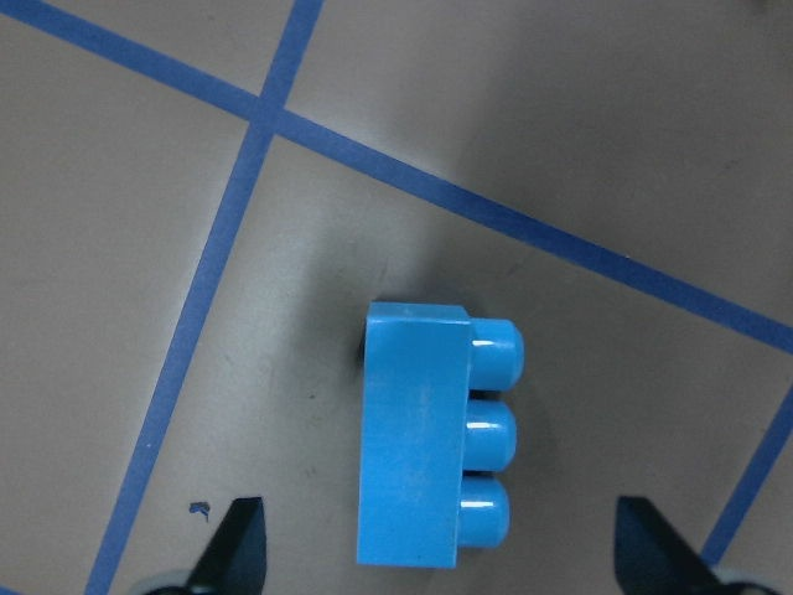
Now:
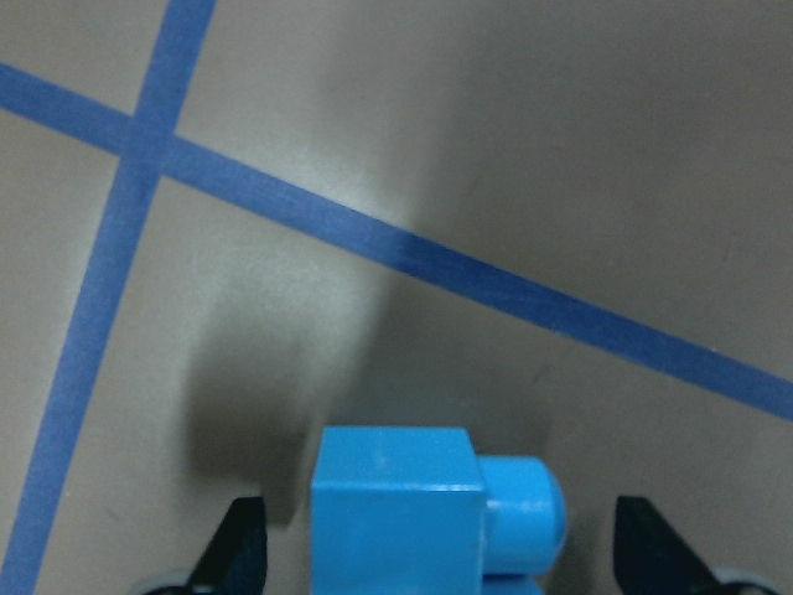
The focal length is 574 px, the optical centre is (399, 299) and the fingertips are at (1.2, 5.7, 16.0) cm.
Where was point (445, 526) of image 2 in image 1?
[445, 346]
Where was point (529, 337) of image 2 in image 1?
[505, 245]
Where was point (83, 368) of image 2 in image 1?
[219, 259]
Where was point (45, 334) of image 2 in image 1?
[193, 233]
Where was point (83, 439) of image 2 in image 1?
[215, 307]
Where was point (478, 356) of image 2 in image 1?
[472, 257]
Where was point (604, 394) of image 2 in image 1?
[553, 285]
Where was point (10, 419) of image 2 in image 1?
[166, 291]
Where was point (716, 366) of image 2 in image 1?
[629, 267]
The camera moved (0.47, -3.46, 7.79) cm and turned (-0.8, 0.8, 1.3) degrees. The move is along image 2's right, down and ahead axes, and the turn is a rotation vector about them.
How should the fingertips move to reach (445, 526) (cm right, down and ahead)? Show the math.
Match in image 1: (445, 346)
Lens distortion: small
Without the rotation = (445, 346) rotated by (0.8, -0.8, -1.3) degrees = (438, 337)
Parallax in y = 337 - 526 = -189 px
Pixels from centre = 337 - 299 = 38 px
Depth = (focal length * move down - pixels from centre * move ahead) / parallax = (574 * (-3.46) - 38 * 7.79) / (-189) = (-1986.04 - 296.02) / (-189) = -2282.06 / (-189) = 12.1 cm
Right of the camera = (x - centre x) * depth / focal length = (445 - 399) * 12.1 / 574 = 1.0 cm
Down from the camera = (y - centre y) * depth / focal length = (526 - 299) * 12.1 / 574 = 4.8 cm
Offset = (right, down, depth) - fingertips = (1.0, 4.8, 12.1) - (1.2, 5.7, 16.0) = (-0.2, -0.9, -3.9) cm
Would closing now pinch that exact spot? maybe
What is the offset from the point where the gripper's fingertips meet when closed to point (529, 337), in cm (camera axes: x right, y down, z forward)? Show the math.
Match in image 1: (505, 245)
Lens distortion: small
Without the rotation = (505, 245) rotated by (0.8, -0.8, -1.3) degrees = (496, 235)
Parallax in y = 235 - 337 = -102 px
Pixels from centre = 235 - 299 = -64 px
Depth = (focal length * move down - pixels from centre * move ahead) / parallax = (574 * (-3.46) - (-64) * 7.79) / (-102) = (-1986.04 - (-498.56)) / (-102) = -1487.48 / (-102) = 14.6 cm
Right of the camera = (x - centre x) * depth / focal length = (529 - 399) * 14.6 / 574 = 3.3 cm
Down from the camera = (y - centre y) * depth / focal length = (337 - 299) * 14.6 / 574 = 1.0 cm
Offset = (right, down, depth) - fingertips = (3.3, 1.0, 14.6) - (1.2, 5.7, 16.0) = (2.1, -4.7, -1.4) cm
Would closing now pinch that exact spot? no
